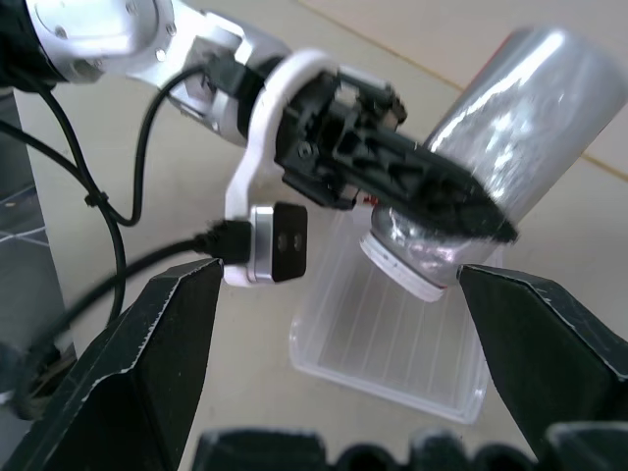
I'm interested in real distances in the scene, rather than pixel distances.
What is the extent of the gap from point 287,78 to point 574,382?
15.0cm

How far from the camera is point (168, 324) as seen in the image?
0.068 metres

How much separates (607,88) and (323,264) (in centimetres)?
18.9

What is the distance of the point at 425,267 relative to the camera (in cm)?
16.7

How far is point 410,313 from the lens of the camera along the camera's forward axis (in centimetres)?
25.4

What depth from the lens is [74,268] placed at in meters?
0.316

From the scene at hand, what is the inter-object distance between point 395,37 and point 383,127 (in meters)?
0.346

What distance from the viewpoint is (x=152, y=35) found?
19.0 cm

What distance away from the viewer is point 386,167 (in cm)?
15.4

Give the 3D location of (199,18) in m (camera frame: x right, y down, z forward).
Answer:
(-0.055, -0.109, 0.192)

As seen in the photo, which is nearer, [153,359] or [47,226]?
[153,359]

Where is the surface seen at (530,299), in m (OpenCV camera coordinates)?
(0.043, 0.012, 0.074)

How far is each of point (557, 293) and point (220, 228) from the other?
0.130 metres

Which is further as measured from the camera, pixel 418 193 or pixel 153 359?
pixel 418 193

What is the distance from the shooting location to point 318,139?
16.4 centimetres

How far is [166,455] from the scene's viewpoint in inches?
2.53

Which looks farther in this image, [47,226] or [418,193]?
[47,226]

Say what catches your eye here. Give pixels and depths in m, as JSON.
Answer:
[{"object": "box", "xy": [386, 345], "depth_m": 0.243}]
